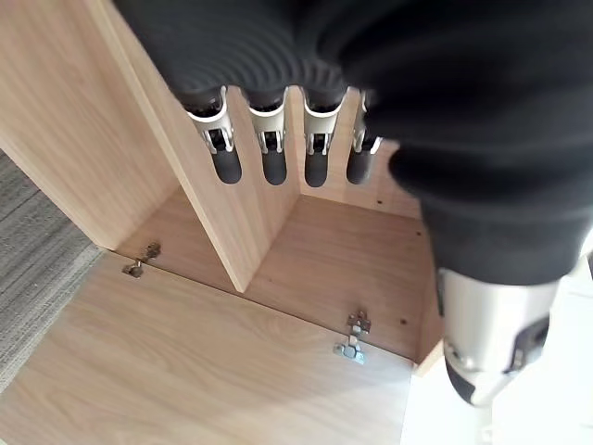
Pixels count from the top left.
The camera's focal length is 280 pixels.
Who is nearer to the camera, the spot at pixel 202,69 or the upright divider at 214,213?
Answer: the spot at pixel 202,69
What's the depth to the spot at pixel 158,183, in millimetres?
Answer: 798 millimetres
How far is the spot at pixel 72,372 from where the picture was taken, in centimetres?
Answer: 59.0 centimetres
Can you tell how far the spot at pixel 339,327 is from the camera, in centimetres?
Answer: 55.4 centimetres
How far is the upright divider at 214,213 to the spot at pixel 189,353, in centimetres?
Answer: 31.7 centimetres
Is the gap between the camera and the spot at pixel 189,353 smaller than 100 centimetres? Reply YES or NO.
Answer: YES
